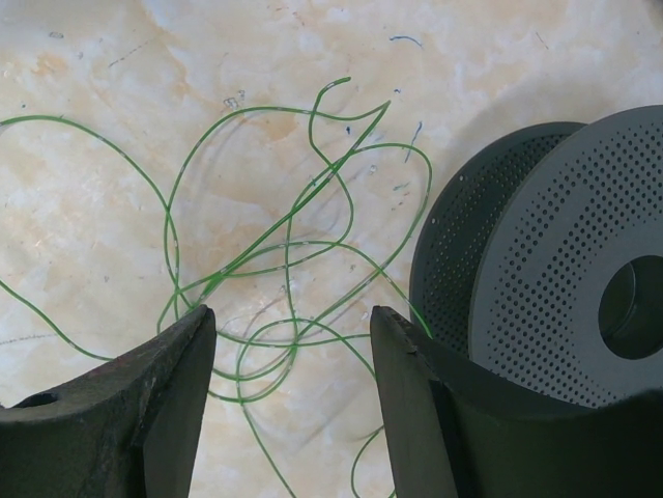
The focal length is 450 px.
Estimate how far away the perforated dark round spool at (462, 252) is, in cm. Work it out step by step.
Actual size ≈ 13.2 cm
Endpoints: (427, 323), (527, 127)
Apparent size = sqrt((527 - 427)^2 + (323 - 127)^2) = 220 px
Distance = focal length * actual size / apparent size = 450 * 13.2 / 220 = 27.0 cm
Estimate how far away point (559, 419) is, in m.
0.042
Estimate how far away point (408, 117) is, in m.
0.252
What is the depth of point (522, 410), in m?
0.065
